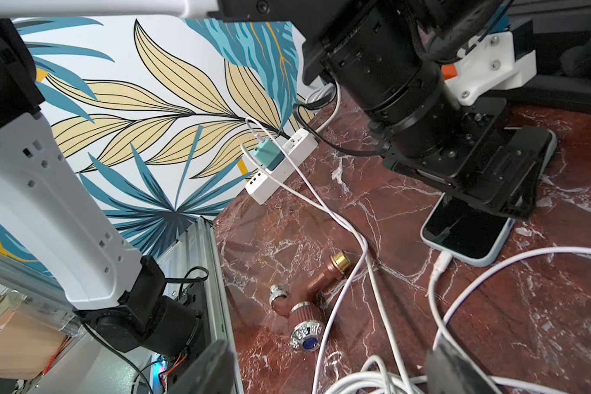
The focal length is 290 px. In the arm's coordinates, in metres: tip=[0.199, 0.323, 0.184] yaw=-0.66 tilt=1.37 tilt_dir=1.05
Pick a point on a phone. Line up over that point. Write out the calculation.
Phone: at (463, 231)
Spot straight below the gripper: below the image
Gap right in the image ≈ 0.048 m
Gap up in the image ≈ 0.149 m
Image right, in the arm's axes = (cos(yaw), sin(yaw)) = (cos(-0.66), sin(-0.66)) = (0.790, -0.613)
Image up, in the arm's axes = (-sin(yaw), cos(yaw)) = (0.613, 0.790)
Move = gap right × image right + gap up × image up = 0.048 × (0.790, -0.613) + 0.149 × (0.613, 0.790) = (0.129, 0.088) m
Target = tip + move = (0.199, 0.323) + (0.129, 0.088) = (0.328, 0.411) m
Length of the move = √(0.129² + 0.088²) = 0.156 m
Already lined up (within 0.02 m)? 0.156 ≥ 0.02, so no
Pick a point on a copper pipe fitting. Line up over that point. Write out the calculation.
Copper pipe fitting: at (293, 305)
Spot straight below the gripper: below the image
Gap right in the image ≈ -0.144 m
Gap up in the image ≈ 0.130 m
Image right, in the arm's axes = (cos(yaw), sin(yaw)) = (cos(-0.66), sin(-0.66)) = (0.790, -0.613)
Image up, in the arm's axes = (-sin(yaw), cos(yaw)) = (0.613, 0.790)
Move = gap right × image right + gap up × image up = -0.144 × (0.790, -0.613) + 0.130 × (0.613, 0.790) = (-0.034, 0.191) m
Target = tip + move = (0.199, 0.323) + (-0.034, 0.191) = (0.165, 0.514) m
Length of the move = √((-0.034)² + 0.191²) = 0.194 m
Already lined up (within 0.02 m)? 0.194 ≥ 0.02, so no
